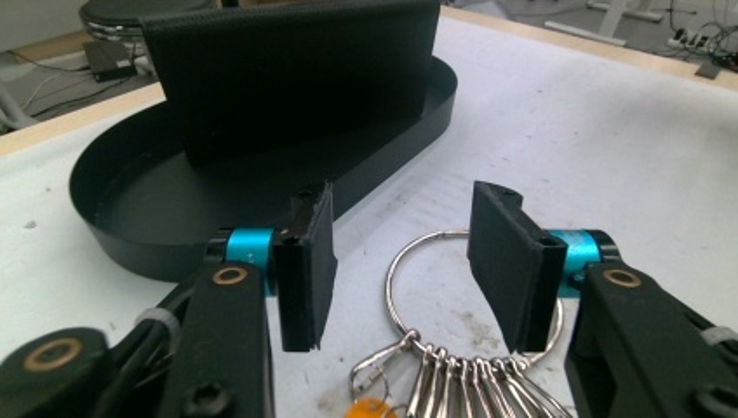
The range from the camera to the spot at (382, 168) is 24.3 centimetres.
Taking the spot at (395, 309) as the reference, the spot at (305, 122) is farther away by 9.2 centimetres.
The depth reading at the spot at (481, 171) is 26.8 centimetres.
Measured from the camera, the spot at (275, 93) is 25.2 centimetres away.
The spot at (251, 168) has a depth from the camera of 26.3 centimetres.
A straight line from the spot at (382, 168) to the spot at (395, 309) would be 9.5 centimetres long.
